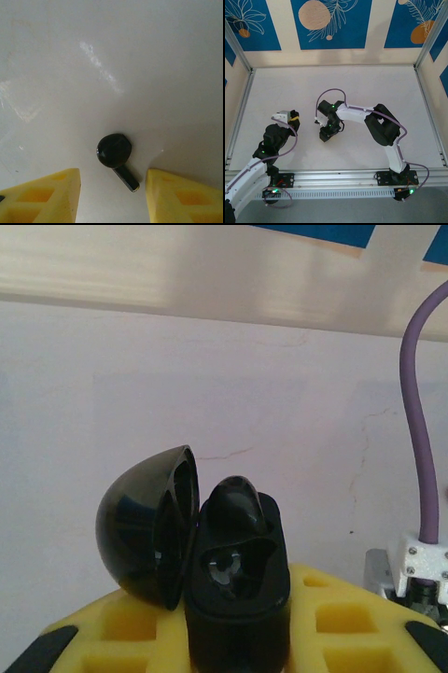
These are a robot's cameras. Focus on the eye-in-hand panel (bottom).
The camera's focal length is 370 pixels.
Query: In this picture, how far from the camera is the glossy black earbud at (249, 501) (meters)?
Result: approximately 0.085 meters
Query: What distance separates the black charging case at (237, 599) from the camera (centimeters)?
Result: approximately 6.6 centimeters
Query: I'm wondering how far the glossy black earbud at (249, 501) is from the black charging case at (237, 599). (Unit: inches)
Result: approximately 0.9 inches
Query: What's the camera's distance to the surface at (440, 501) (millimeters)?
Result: approximately 361 millimeters
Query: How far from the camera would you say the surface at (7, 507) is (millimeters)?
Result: approximately 258 millimeters
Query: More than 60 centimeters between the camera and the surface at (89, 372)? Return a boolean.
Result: false
